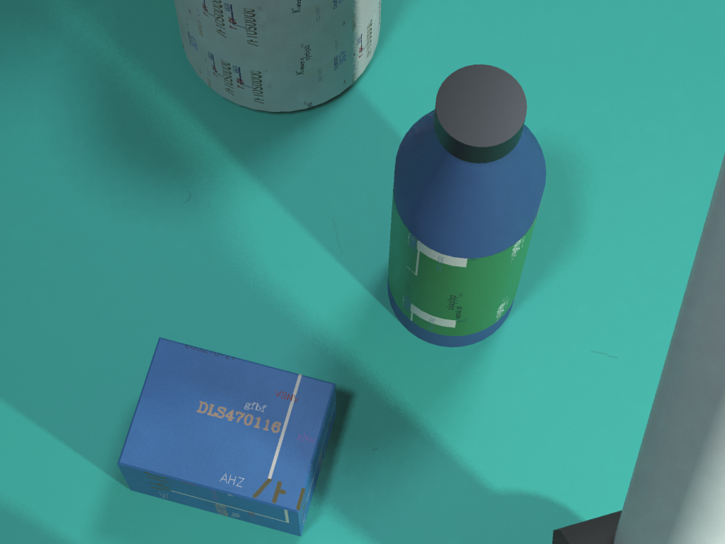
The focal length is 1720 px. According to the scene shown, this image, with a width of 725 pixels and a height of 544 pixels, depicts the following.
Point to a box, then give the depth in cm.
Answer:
[229,436], 65.6 cm

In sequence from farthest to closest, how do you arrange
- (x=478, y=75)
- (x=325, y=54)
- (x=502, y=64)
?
(x=502, y=64)
(x=325, y=54)
(x=478, y=75)

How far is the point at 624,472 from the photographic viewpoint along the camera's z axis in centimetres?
69.8

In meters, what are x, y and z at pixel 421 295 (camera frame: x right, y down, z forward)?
(0.023, 0.009, 0.669)

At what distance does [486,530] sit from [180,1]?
9.72 inches

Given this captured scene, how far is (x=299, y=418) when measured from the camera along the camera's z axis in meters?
0.659

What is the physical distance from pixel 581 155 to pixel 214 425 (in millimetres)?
207

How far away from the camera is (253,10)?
664 millimetres

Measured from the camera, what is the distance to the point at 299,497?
25.51 inches

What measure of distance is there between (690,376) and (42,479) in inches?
15.23

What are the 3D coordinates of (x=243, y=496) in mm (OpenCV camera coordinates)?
(-45, 85, 648)

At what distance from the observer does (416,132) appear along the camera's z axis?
0.602m

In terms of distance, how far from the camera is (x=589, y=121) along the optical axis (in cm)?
75.3

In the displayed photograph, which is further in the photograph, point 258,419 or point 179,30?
point 179,30

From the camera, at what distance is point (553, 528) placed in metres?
0.690

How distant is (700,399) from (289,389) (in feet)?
1.010

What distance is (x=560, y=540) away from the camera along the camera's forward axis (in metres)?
0.526

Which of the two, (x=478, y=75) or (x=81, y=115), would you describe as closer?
(x=478, y=75)
